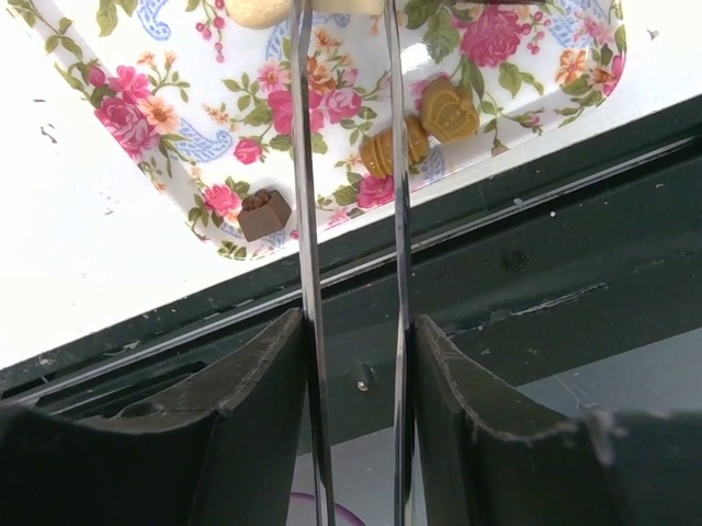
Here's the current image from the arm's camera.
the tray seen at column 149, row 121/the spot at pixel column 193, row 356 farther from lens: the spot at pixel column 193, row 356
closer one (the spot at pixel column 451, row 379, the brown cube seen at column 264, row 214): the spot at pixel column 451, row 379
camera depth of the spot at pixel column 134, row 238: 26 centimetres
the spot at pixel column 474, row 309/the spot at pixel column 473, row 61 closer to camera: the spot at pixel column 473, row 61
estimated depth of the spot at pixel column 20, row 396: 35 centimetres
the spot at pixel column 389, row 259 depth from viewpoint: 28 centimetres
